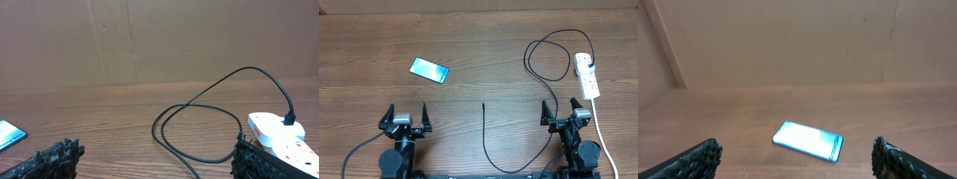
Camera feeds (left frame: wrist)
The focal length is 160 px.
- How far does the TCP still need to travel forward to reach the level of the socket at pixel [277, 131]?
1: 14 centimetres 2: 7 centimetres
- 1
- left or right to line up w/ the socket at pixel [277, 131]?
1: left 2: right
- 2
